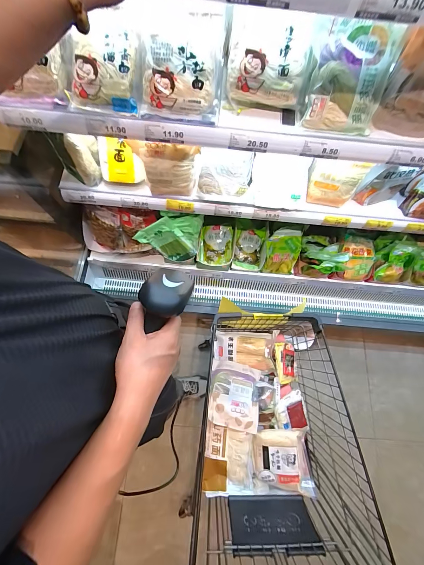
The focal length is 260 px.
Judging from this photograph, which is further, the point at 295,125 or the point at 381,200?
the point at 381,200

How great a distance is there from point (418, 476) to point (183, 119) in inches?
75.20

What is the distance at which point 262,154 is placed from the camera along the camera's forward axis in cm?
75.7

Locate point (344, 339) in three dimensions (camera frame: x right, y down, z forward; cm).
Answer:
(76.5, 32.9, 148.4)

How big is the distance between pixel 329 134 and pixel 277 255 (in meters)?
0.502

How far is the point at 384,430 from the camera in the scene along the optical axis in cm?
135.4

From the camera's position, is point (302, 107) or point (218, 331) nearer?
point (302, 107)

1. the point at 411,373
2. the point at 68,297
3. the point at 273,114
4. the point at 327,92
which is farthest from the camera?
the point at 411,373

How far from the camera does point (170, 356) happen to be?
338mm

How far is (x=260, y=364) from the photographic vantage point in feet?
2.857

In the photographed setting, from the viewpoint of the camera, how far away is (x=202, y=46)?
0.605 m

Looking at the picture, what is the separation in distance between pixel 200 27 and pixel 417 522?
2113 mm

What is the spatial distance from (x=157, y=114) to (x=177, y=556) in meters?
1.693

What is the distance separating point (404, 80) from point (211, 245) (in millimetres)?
695

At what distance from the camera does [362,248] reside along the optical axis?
1.049m

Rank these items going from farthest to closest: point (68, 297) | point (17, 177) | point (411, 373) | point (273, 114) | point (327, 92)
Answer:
point (411, 373)
point (17, 177)
point (273, 114)
point (327, 92)
point (68, 297)

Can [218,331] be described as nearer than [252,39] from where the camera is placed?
No

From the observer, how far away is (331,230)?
105.3 cm

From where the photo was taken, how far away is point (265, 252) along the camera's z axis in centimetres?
103.9

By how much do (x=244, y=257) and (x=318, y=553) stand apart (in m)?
0.903

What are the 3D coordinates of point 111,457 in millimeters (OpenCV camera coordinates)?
(-104, 182, 267)

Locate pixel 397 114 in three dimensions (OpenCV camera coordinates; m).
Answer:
(0.400, -0.363, 0.553)

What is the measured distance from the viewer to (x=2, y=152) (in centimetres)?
68.1
